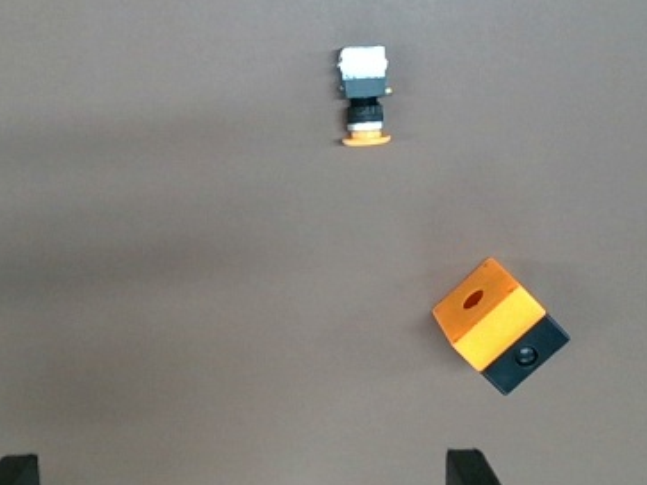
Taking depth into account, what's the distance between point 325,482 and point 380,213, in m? 0.266 m
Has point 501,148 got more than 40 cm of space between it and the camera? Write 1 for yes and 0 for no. 1
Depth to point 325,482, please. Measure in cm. 66.1 cm
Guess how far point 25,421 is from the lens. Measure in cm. 61.7 cm
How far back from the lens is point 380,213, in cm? 58.7 cm
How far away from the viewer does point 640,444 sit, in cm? 67.4 cm
